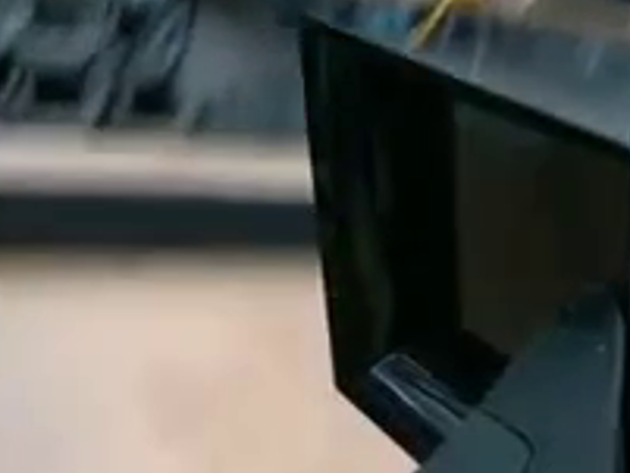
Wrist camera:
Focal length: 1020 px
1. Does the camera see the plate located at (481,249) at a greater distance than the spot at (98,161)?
no
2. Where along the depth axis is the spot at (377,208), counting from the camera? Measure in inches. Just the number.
5.6
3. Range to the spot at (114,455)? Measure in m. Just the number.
0.475
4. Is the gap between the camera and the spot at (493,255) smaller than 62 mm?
no
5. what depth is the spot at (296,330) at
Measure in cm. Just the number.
59.9
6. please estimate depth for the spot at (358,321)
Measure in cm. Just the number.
15.1
